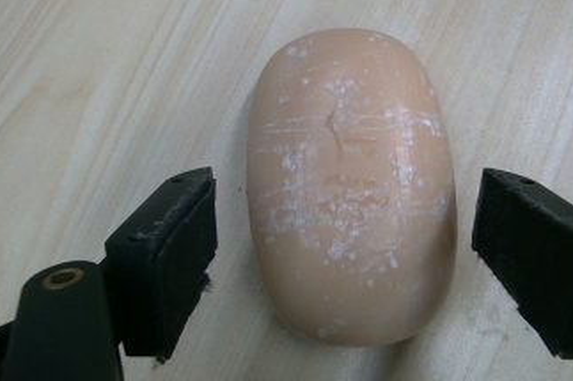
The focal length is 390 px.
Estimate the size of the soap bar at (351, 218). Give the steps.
Actual span ≈ 8.9 cm
Edges: (351, 29), (351, 344)
Apparent span = 344 − 29 = 315 px
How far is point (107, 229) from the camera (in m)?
0.129
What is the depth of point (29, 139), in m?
0.136
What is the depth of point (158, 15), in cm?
14.2
